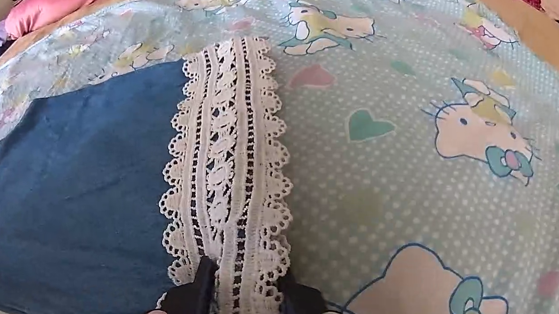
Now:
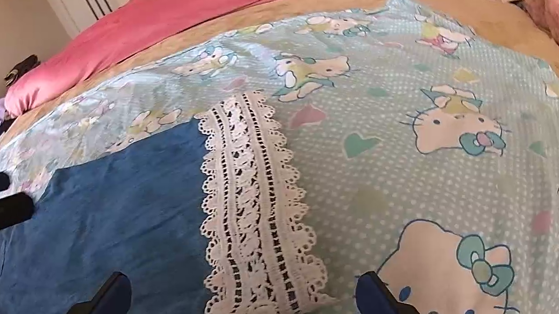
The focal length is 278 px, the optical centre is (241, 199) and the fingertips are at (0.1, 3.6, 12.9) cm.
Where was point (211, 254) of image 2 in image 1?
[170, 240]
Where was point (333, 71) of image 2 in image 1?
[355, 32]
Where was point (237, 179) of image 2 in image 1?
[211, 146]
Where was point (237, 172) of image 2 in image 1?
[213, 136]
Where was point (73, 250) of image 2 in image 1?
[33, 195]
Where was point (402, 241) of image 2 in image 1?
[390, 268]
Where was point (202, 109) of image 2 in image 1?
[195, 49]
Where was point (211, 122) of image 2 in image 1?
[198, 65]
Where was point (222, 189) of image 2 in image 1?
[191, 156]
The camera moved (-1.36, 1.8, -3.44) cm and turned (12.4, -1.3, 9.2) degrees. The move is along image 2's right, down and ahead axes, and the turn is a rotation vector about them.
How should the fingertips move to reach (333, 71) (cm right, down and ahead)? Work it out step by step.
Same point in image 1: (355, 32)
Lens distortion: too large to triangulate
Estimated depth ≈ 27.1 cm
Right of the camera ≈ 10.2 cm
Down from the camera ≈ -14.1 cm
Offset = (right, down, depth) − fingertips = (10.2, -14.1, 27.1) − (0.1, 3.6, 12.9) = (10.1, -17.7, 14.2) cm
Would closing now pinch that exact spot? no
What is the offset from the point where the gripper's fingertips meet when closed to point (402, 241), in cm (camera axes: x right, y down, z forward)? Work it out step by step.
Same point in image 1: (390, 268)
Lens distortion: significant, but it mostly cancels in the depth
With the camera's turn undone = (390, 268) rotated by (-12.4, 1.3, -9.2) degrees = (425, 309)
Parallax in y = 309 − 241 = 68 px
Pixels from centre = 309 − 199 = 110 px
Depth = (focal length × move down − pixels from centre × move ahead) / parallax = (278 × 1.8 − 110 × (-3.44)) / 68 = (500.4 − (-378.4)) / 68 = 878.8 / 68 = 12.9 cm
Right of the camera ≈ 8.6 cm
Down from the camera ≈ 2.2 cm
Offset = (right, down, depth) − fingertips = (8.6, 2.2, 12.9) − (0.1, 3.6, 12.9) = (8.5, -1.4, 0.0) cm
Would closing now pinch that exact spot? no
